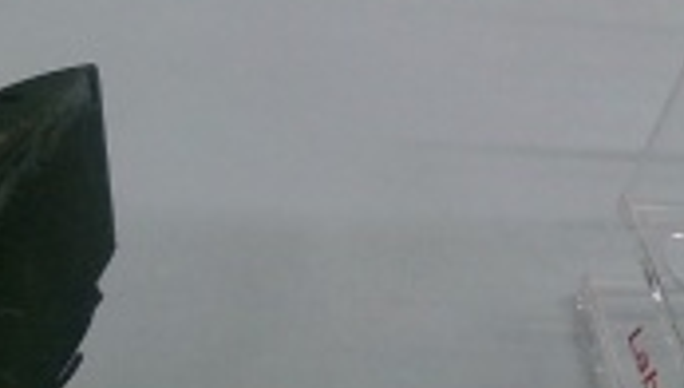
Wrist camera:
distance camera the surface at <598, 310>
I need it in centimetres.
19.5

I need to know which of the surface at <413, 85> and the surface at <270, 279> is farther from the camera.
surface at <413, 85>

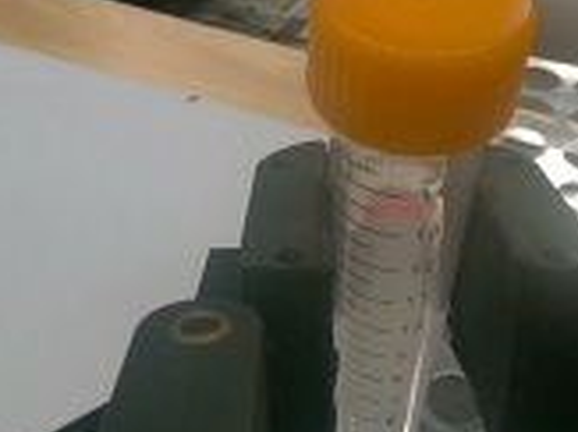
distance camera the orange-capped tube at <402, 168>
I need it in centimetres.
6.7

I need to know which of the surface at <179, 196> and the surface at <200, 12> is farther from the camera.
surface at <200, 12>

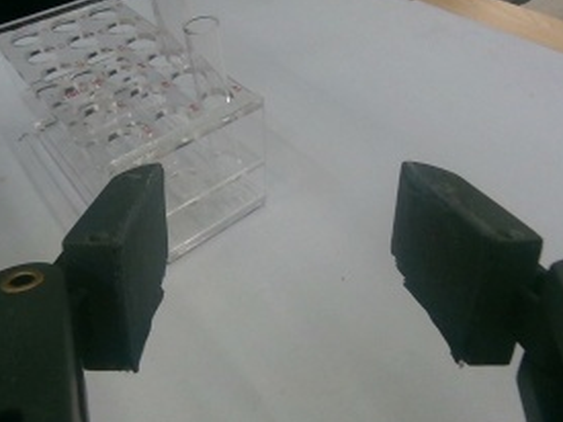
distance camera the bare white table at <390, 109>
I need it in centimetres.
31.5

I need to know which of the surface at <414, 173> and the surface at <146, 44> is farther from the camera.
surface at <146, 44>

